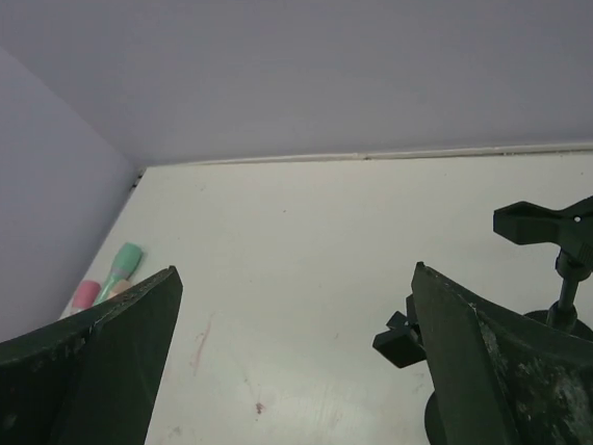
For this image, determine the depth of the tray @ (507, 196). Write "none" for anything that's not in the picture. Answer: none
What's the 3D distance the spot at (72, 140) to the spot at (344, 184)? Answer: I'd say 0.644 metres.
